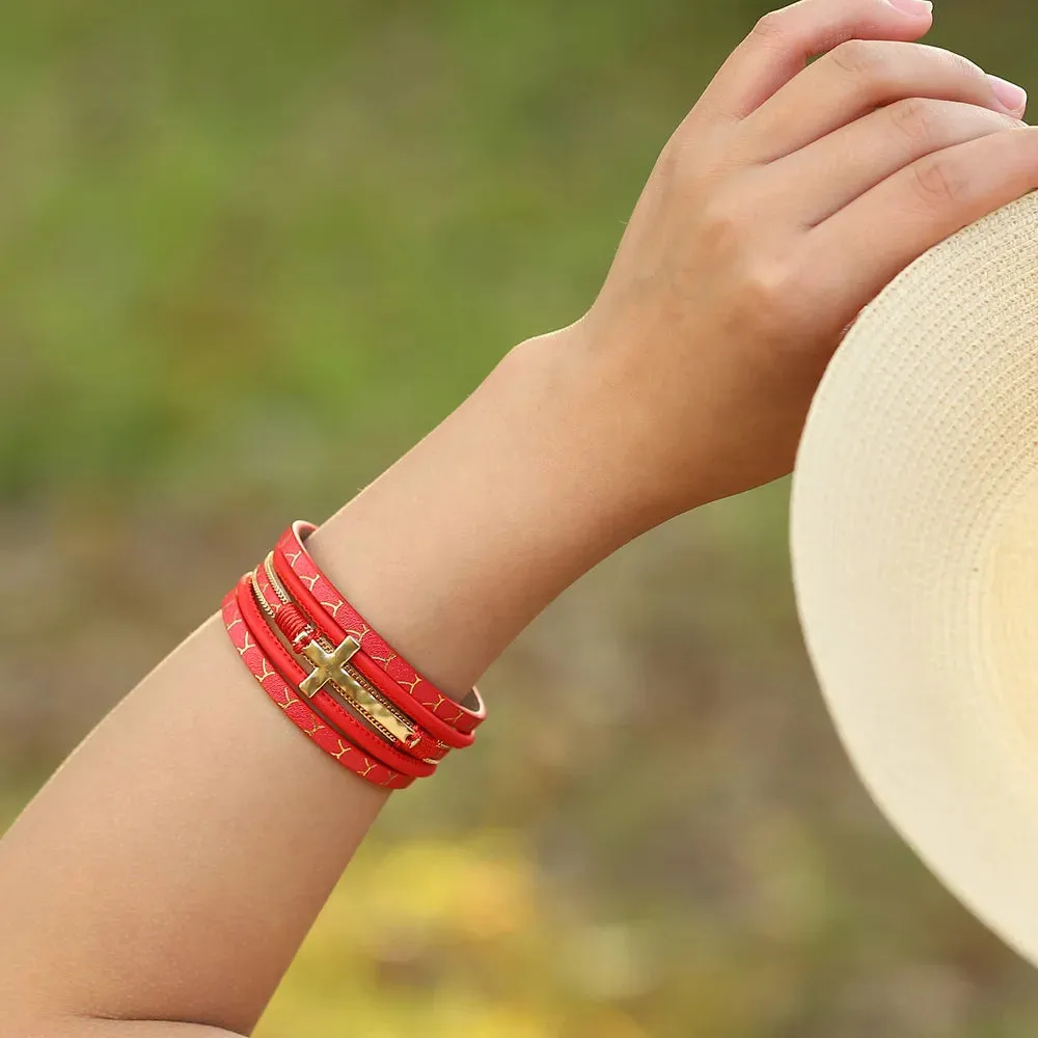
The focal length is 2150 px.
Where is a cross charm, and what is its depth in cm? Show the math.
Pixel: (328, 665)
Endpoints: (301, 691), (356, 639)
Apparent span = sqrt((356 - 301)^2 + (691 - 639)^2) = 76 px
Physical span ≈ 1.7 cm
Distance = focal length * physical span / apparent span = 2150 * 1.7 / 76 = 48.1 cm
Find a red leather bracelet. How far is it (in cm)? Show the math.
Pixel: (363, 633)
Endpoints: (276, 548), (469, 733)
Apparent span = sqrt((469 - 276)^2 + (733 - 548)^2) = 267 px
Physical span ≈ 6.2 cm
Distance = focal length * physical span / apparent span = 2150 * 6.2 / 267 = 49.9 cm
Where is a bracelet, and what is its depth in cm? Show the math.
Pixel: (339, 672)
Endpoints: (242, 576), (435, 765)
Apparent span = sqrt((435 - 242)^2 + (765 - 576)^2) = 270 px
Physical span ≈ 6.3 cm
Distance = focal length * physical span / apparent span = 2150 * 6.3 / 270 = 50.2 cm
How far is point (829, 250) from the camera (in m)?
0.45
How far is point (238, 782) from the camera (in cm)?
48.4
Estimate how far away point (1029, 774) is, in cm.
41.1
